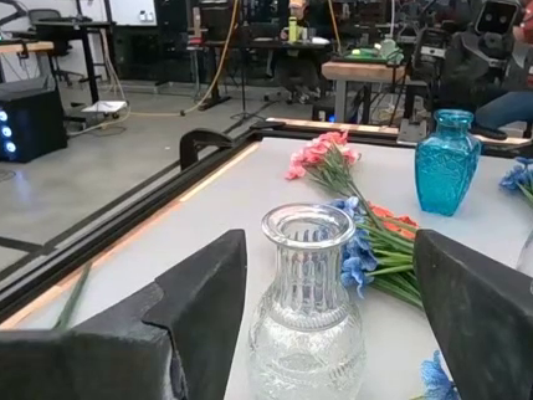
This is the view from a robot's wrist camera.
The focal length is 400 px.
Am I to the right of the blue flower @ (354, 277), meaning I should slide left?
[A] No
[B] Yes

A

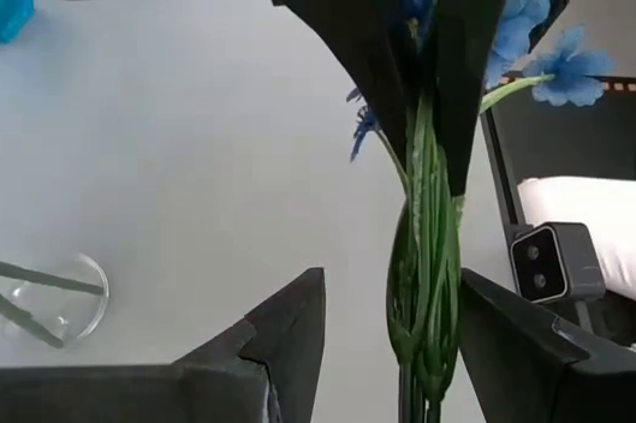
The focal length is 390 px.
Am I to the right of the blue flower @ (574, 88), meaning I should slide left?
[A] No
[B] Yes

A

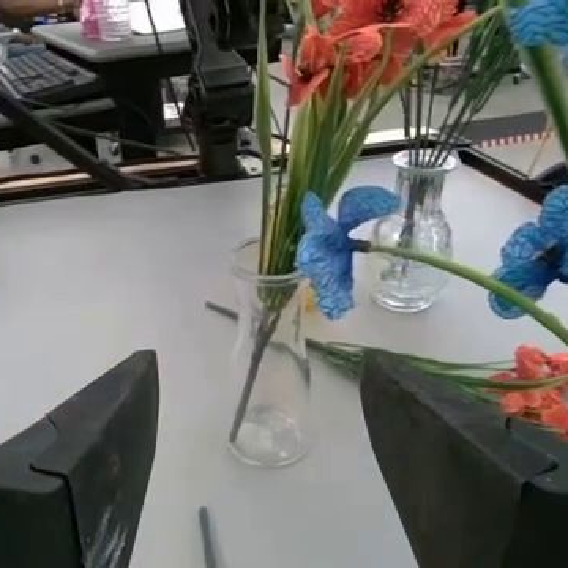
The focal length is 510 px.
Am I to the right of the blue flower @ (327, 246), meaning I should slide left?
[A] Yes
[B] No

B

